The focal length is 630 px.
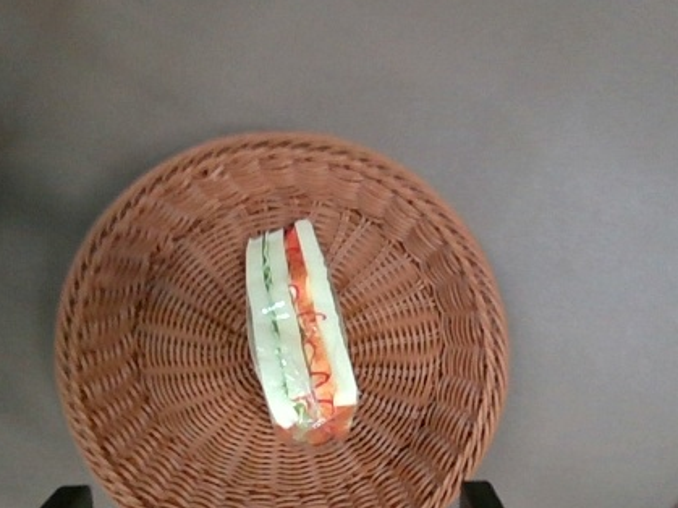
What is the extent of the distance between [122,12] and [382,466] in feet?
1.207

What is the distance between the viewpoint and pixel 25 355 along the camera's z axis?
465mm

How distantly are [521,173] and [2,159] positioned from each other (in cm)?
36.7

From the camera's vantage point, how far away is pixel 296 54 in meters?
0.439

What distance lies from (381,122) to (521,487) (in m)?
0.287

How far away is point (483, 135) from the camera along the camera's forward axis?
437mm

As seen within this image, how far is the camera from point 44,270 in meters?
0.460

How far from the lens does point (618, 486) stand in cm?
45.1

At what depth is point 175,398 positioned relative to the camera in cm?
44.4

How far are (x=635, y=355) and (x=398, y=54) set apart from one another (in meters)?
0.272

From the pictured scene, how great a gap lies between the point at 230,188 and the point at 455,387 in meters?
0.202

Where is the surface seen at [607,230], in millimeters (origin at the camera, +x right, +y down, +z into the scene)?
(189, -16, 437)

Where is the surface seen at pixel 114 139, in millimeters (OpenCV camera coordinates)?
(-158, -80, 450)

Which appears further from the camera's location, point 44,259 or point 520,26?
point 44,259

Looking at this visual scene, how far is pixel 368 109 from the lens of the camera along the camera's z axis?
439 mm

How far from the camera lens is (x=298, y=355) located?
35.2 cm

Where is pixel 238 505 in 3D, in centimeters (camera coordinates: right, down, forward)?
(-7.1, 18.0, 44.1)

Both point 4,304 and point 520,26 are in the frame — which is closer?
point 520,26

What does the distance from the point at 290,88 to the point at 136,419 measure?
0.255m

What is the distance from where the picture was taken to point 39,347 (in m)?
0.464

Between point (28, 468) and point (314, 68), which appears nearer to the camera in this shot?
point (314, 68)
